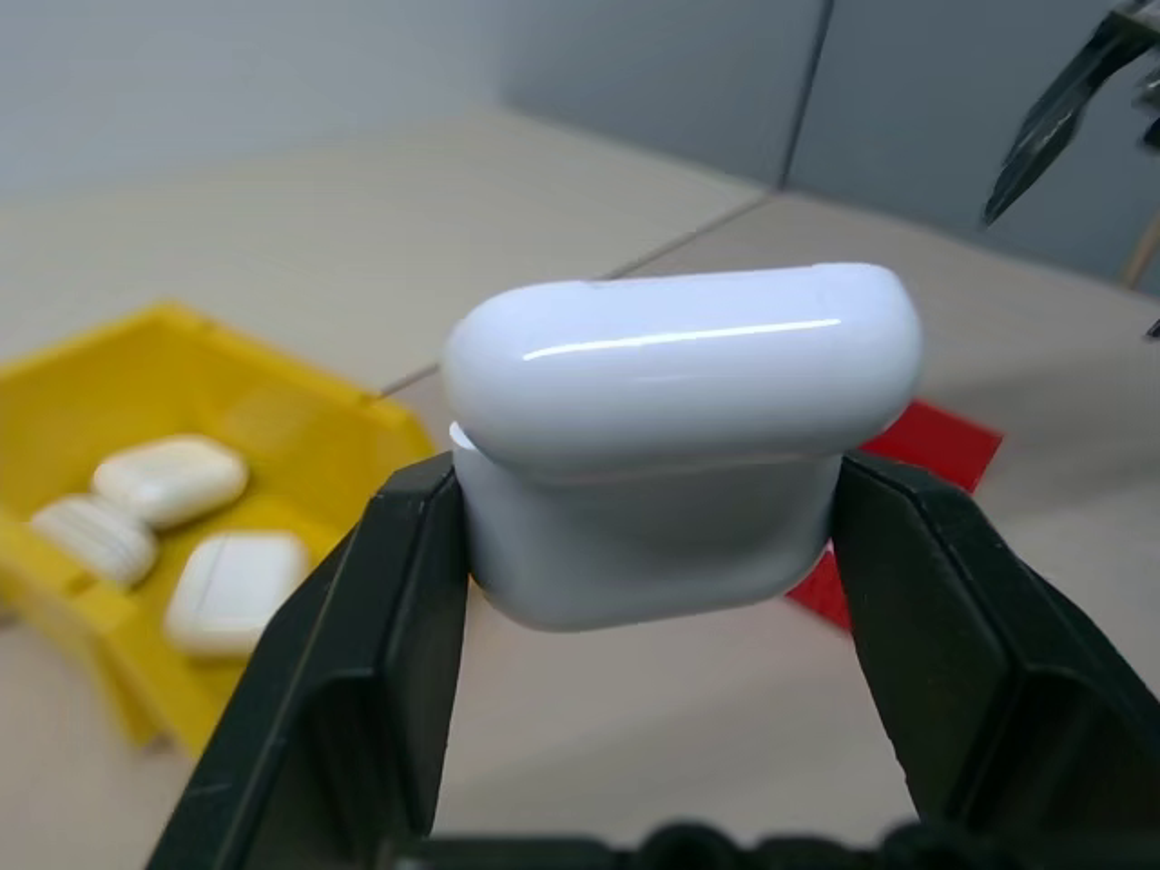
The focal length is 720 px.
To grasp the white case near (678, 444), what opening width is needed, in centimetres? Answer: Somewhere near 4.8 cm.
